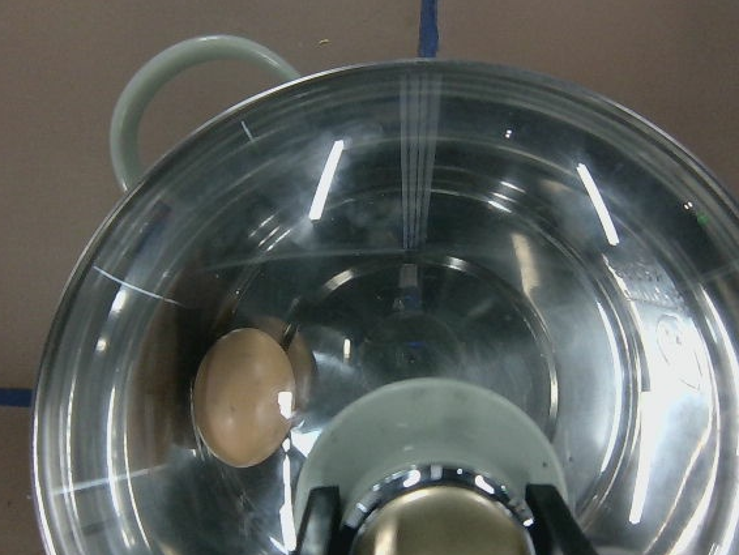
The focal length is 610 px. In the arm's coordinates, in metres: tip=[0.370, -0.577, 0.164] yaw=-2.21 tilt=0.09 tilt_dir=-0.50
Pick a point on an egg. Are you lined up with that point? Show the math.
Egg: pixel (243, 391)
Going straight down, the gripper lands at: (431, 519)
Offset right in the image: about -0.072 m
Offset up in the image: about 0.020 m
Image right, in the arm's axes = (cos(yaw), sin(yaw)) = (cos(-2.21), sin(-2.21)) = (-0.597, -0.803)
Image up, in the arm's axes = (-sin(yaw), cos(yaw)) = (0.803, -0.597)
Move = offset right * image right + offset up * image up = -0.072 * (-0.597, -0.803) + 0.020 * (0.803, -0.597) = (0.059, 0.046) m
New position = tip + move = (0.370, -0.577) + (0.059, 0.046) = (0.429, -0.531) m
Distance to move = sqrt(0.059^2 + 0.046^2) = 0.075 m
Lined up (within 0.02 m)? 0.075 >= 0.02, so no
